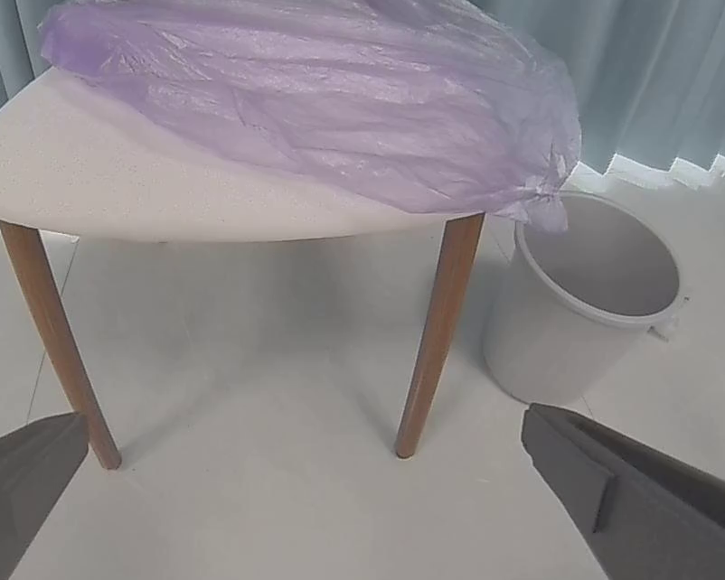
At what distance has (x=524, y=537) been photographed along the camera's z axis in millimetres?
560

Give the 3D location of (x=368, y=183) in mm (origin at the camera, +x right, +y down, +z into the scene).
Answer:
(4, -56, 244)

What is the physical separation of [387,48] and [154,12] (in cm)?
19.1

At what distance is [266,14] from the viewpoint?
0.326 metres

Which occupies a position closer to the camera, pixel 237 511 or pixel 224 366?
pixel 237 511

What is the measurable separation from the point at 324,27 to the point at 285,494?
1.734ft

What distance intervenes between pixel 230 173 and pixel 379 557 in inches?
18.93

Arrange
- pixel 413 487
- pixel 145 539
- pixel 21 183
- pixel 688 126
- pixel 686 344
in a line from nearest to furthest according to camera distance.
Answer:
pixel 21 183, pixel 145 539, pixel 413 487, pixel 686 344, pixel 688 126

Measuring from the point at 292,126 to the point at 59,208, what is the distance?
15.0 cm

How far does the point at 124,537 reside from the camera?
505mm

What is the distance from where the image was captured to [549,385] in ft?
2.075

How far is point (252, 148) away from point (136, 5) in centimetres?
18.3

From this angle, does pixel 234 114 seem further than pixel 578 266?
No

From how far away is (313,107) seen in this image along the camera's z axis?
290mm

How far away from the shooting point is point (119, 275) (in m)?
0.762

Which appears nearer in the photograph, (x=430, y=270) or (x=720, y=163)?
(x=430, y=270)

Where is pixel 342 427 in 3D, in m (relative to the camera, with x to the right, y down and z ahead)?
(-0.025, 0.188, 0.642)

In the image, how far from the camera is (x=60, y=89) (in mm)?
283

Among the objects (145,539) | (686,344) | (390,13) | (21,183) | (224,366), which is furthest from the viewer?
(686,344)

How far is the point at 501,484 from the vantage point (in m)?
0.606

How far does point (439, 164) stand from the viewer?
272 millimetres

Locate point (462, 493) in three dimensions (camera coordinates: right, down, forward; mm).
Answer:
(129, 262, 595)

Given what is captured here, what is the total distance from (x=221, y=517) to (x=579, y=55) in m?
0.944
